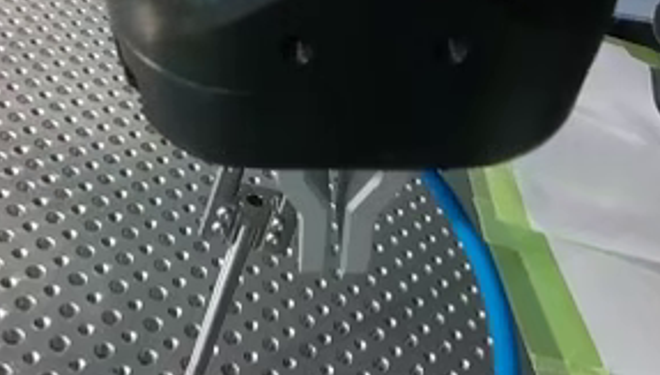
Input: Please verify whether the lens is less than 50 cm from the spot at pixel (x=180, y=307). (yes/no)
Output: Yes
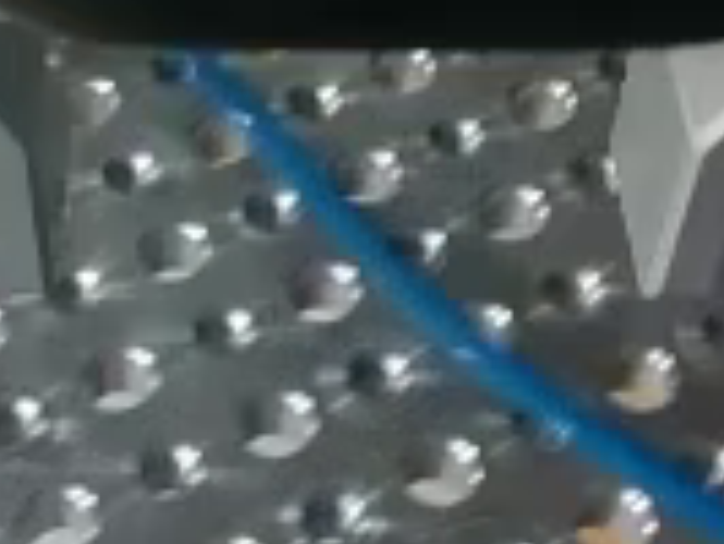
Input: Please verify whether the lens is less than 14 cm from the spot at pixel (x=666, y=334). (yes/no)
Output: No
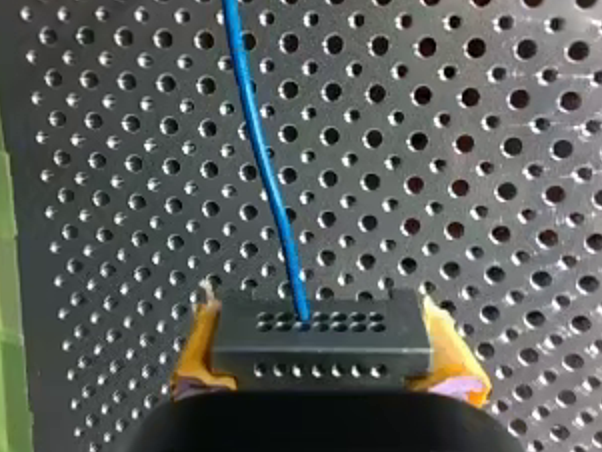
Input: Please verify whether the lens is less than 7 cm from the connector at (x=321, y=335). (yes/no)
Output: No
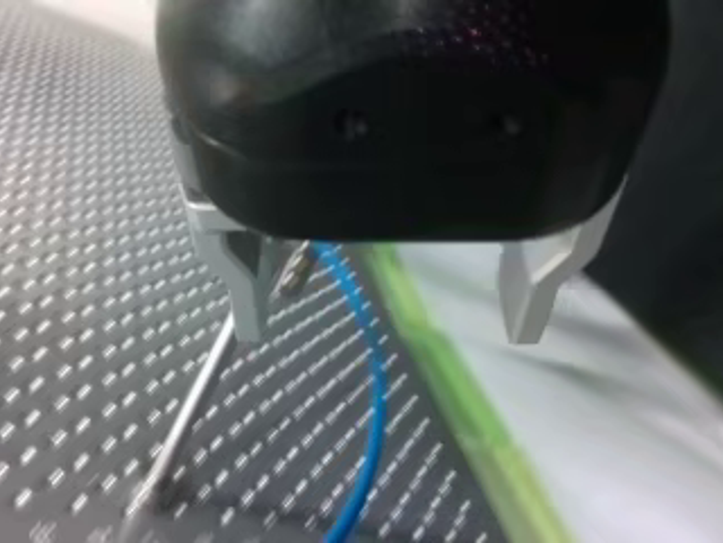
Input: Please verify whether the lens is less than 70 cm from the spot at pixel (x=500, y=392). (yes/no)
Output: Yes
